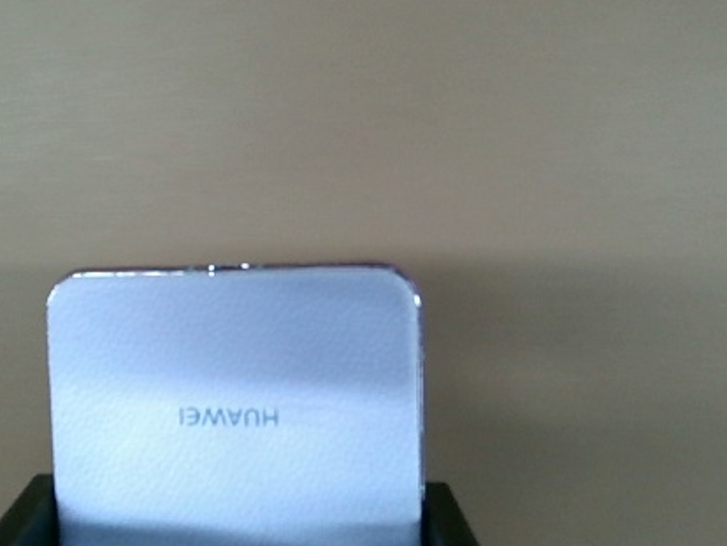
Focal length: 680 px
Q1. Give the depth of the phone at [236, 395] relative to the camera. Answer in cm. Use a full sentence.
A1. The camera sees the phone at [236, 395] at a depth of 12.9 cm.

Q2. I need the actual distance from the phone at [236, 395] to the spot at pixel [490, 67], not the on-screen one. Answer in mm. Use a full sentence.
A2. The distance of the phone at [236, 395] from the spot at pixel [490, 67] is about 147 mm.

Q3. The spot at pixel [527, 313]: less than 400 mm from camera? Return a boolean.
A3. true

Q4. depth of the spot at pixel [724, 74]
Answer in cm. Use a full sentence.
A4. From the viewpoint of this photo, the spot at pixel [724, 74] is 23.7 cm away.

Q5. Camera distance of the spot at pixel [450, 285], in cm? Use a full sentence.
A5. The spot at pixel [450, 285] appears at a camera distance of 23.2 cm.

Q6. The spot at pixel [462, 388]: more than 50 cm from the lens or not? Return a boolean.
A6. false

